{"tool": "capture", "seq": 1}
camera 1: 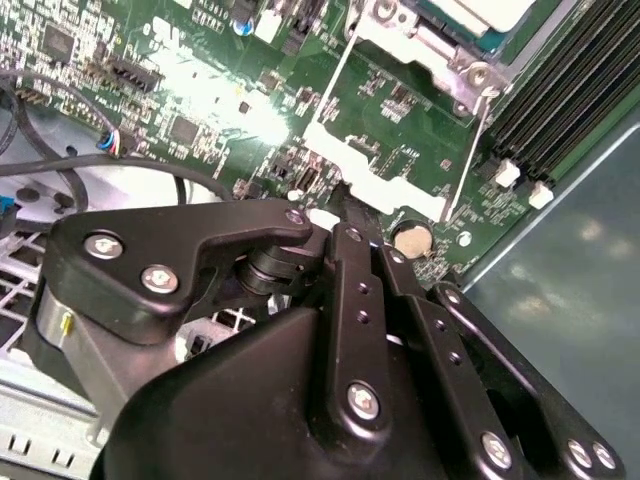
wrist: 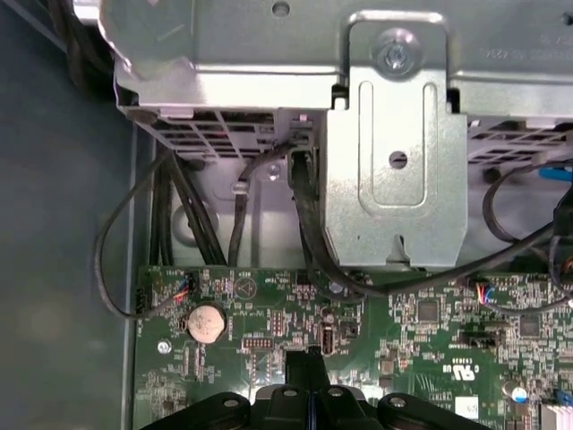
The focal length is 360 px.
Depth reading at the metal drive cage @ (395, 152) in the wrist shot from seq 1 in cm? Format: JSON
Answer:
{"result_cm": 12.0}
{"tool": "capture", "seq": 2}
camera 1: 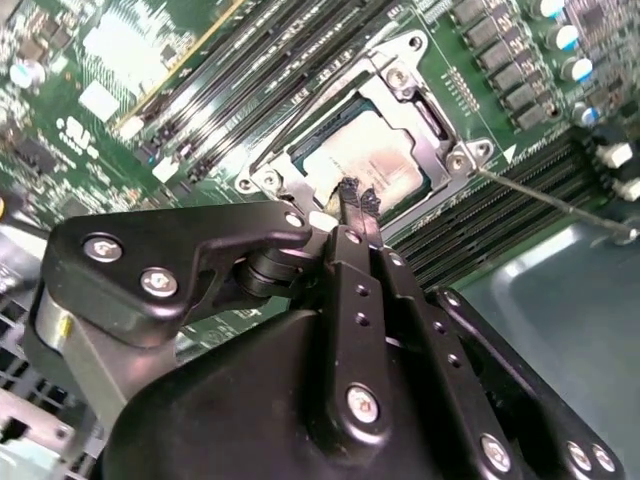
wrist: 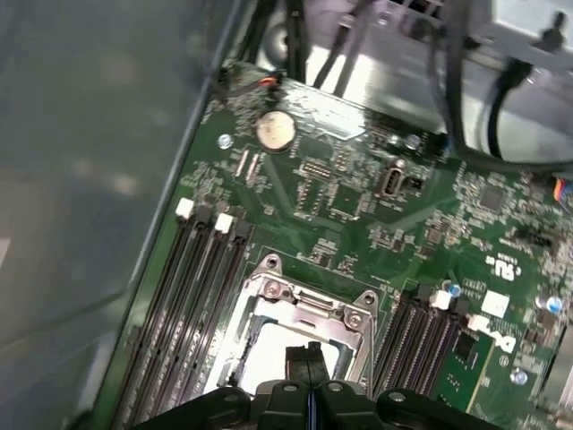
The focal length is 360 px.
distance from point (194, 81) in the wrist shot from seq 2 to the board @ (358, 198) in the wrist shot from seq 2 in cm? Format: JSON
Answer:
{"result_cm": 10.2}
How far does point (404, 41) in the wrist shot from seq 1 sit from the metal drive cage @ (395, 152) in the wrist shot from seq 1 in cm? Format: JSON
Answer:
{"result_cm": 3.9}
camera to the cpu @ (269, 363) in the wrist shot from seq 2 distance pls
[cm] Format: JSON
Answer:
{"result_cm": 18.4}
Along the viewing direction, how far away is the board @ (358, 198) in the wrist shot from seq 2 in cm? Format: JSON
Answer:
{"result_cm": 19.2}
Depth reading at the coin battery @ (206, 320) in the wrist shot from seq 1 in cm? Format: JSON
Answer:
{"result_cm": 19.1}
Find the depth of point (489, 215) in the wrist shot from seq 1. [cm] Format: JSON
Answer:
{"result_cm": 18.8}
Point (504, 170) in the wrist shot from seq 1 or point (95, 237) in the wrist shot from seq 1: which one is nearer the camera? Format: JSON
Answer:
{"result": "point (95, 237) in the wrist shot from seq 1"}
